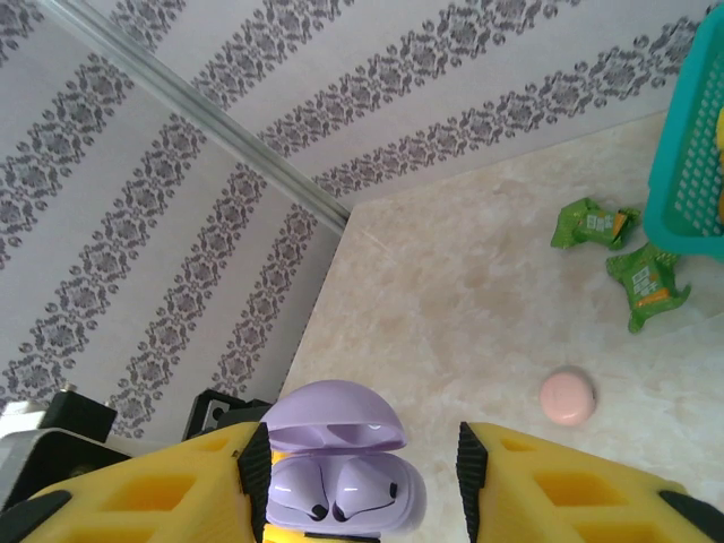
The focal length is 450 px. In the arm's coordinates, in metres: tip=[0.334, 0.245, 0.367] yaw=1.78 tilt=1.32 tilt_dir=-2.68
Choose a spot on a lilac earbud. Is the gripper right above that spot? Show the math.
Lilac earbud: at (298, 485)
Spot straight below the gripper: below the image
Offset right in the image ≈ -0.040 m
Offset up in the image ≈ 0.004 m
Image right, in the arm's axes = (cos(yaw), sin(yaw)) = (cos(1.78), sin(1.78)) = (-0.208, 0.978)
Image up, in the arm's axes = (-sin(yaw), cos(yaw)) = (-0.978, -0.208)
Move = offset right × image right + offset up × image up = -0.040 × (-0.208, 0.978) + 0.004 × (-0.978, -0.208) = (0.004, -0.040) m
Target = tip + move = (0.334, 0.245) + (0.004, -0.040) = (0.338, 0.205) m
Length of the move = √(0.004² + (-0.040)²) = 0.040 m
Lined up (within 0.02 m)? 0.040 ≥ 0.02, so no
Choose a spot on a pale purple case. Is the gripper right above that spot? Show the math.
Pale purple case: at (337, 429)
Spot straight below the gripper: below the image
Offset right in the image ≈ -0.028 m
Offset up in the image ≈ 0.018 m
Image right, in the arm's axes = (cos(yaw), sin(yaw)) = (cos(1.78), sin(1.78)) = (-0.208, 0.978)
Image up, in the arm's axes = (-sin(yaw), cos(yaw)) = (-0.978, -0.208)
Move = offset right × image right + offset up × image up = -0.028 × (-0.208, 0.978) + 0.018 × (-0.978, -0.208) = (-0.012, -0.031) m
Target = tip + move = (0.334, 0.245) + (-0.012, -0.031) = (0.322, 0.214) m
Length of the move = √((-0.012)² + (-0.031)²) = 0.033 m
Lined up (within 0.02 m)? 0.033 ≥ 0.02, so no
